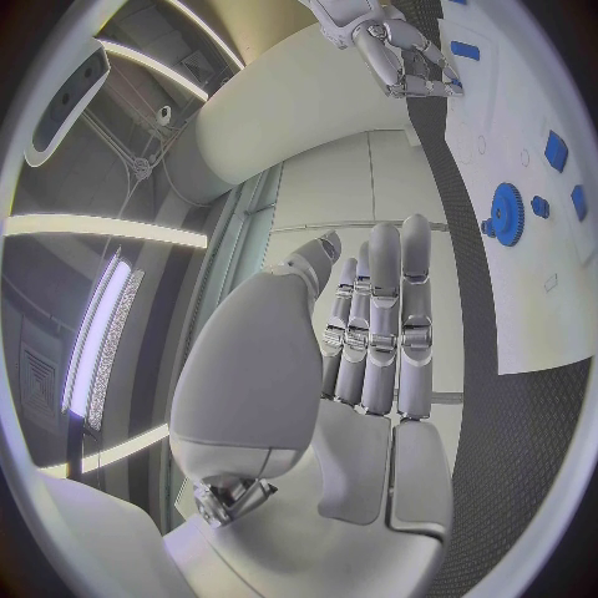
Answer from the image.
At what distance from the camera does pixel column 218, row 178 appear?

approximately 157 centimeters

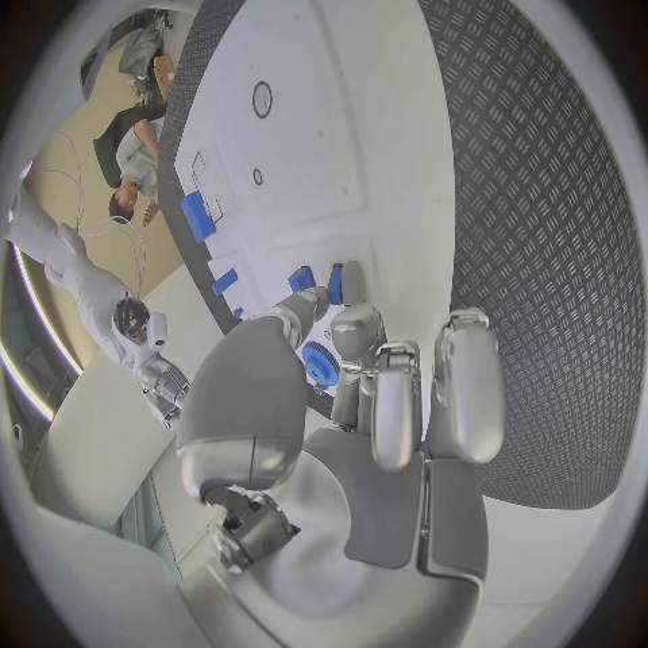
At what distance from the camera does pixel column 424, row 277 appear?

approximately 10 centimeters

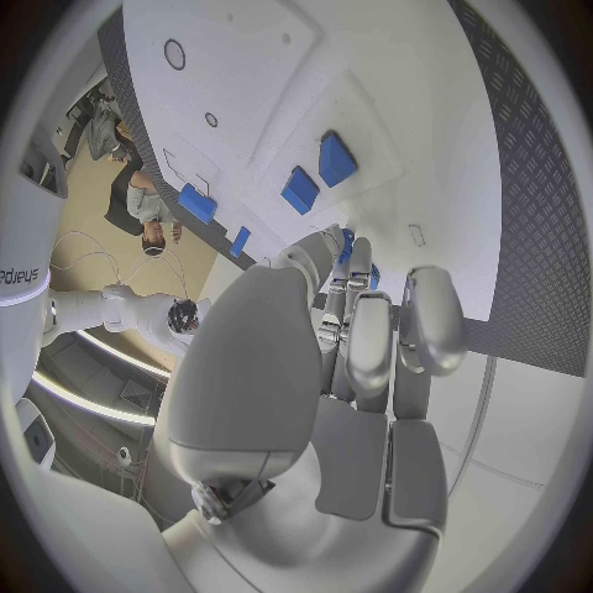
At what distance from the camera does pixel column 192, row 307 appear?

approximately 34 centimeters

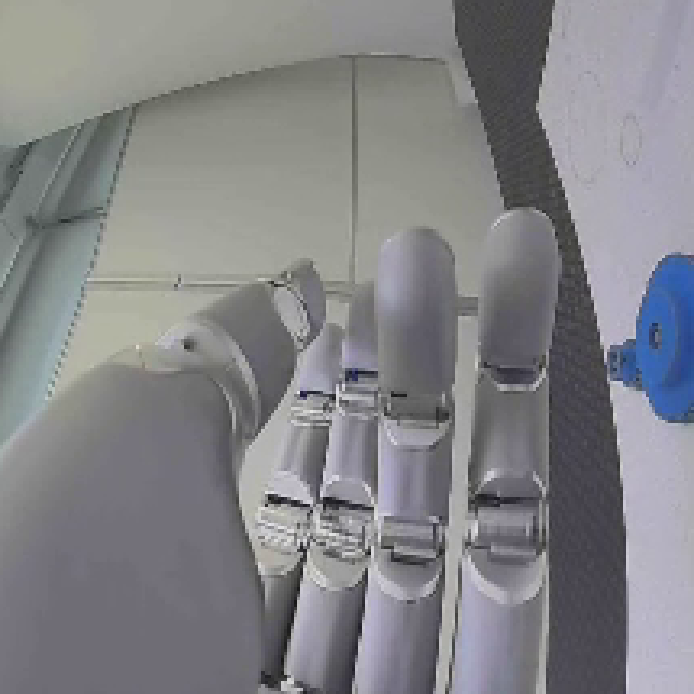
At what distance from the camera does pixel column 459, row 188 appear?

approximately 136 centimeters

